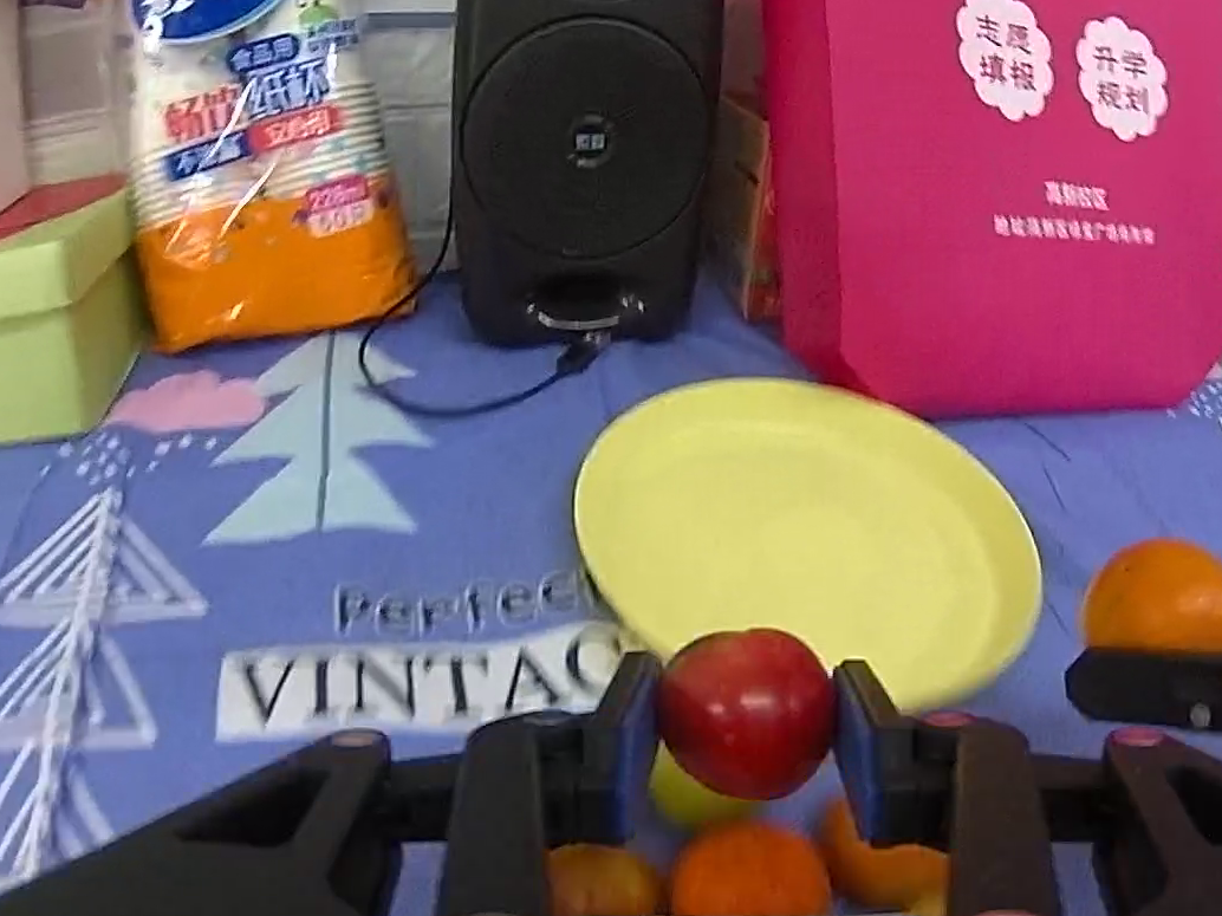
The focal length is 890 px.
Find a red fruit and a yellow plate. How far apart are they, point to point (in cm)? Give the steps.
Red fruit: at (748, 707), depth ≈ 14.0 cm
Yellow plate: at (820, 514), depth ≈ 37.4 cm
Gap in the image plane ≈ 3.7 cm
Depth gap = 37.4 - 14.0 = 23.4 cm
Straight-line distance = sqrt(gap in the image plane^2 + depth gap^2) = sqrt(3.7^2 + 23.4^2) = 23.7 cm
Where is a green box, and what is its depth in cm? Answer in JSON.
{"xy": [13, 338], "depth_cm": 29.1}
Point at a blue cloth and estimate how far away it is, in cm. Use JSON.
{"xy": [144, 590], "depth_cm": 27.3}
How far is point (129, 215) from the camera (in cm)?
36.0
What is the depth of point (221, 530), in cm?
30.9
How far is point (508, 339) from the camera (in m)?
0.440
